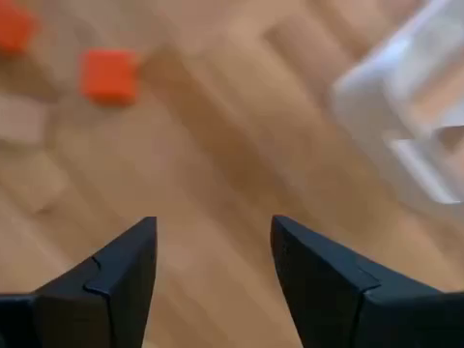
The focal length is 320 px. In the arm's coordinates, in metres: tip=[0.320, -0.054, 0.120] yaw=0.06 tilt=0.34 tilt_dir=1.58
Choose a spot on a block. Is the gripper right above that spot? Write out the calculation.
Block: at (109, 71)
Going straight down, the gripper lands at: (199, 195)
Gap right in the picture ~ -0.061 m
Gap up in the picture ~ 0.084 m
Picture right, in the arm's axes = (cos(yaw), sin(yaw)) = (cos(0.06), sin(0.06)) = (0.998, 0.060)
Picture up, in the arm's axes = (-sin(yaw), cos(yaw)) = (-0.060, 0.998)
Move = gap right * picture right + gap up * picture up = -0.061 * (0.998, 0.060) + 0.084 * (-0.060, 0.998) = (-0.066, 0.080) m
Target = tip + move = (0.320, -0.054) + (-0.066, 0.080) = (0.254, 0.026) m
Distance to move = sqrt((-0.066)**2 + 0.080**2) = 0.104 m
Lined up (within 0.02 m)? 0.104 >= 0.02, so no
